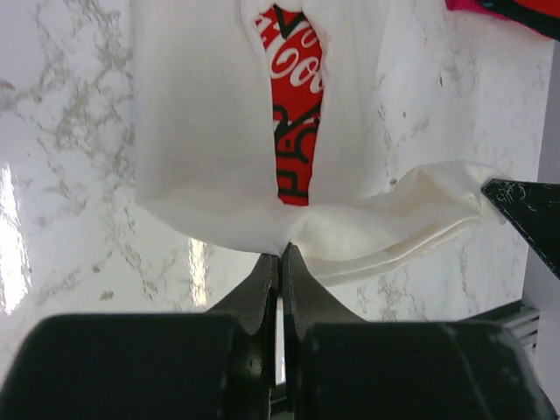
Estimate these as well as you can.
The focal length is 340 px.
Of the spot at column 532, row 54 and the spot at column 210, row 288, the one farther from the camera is the spot at column 532, row 54.
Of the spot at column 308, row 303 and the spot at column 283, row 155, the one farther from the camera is the spot at column 283, row 155.
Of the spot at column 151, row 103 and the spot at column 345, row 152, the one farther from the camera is the spot at column 345, row 152.
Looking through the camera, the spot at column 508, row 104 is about 20.8 in away.
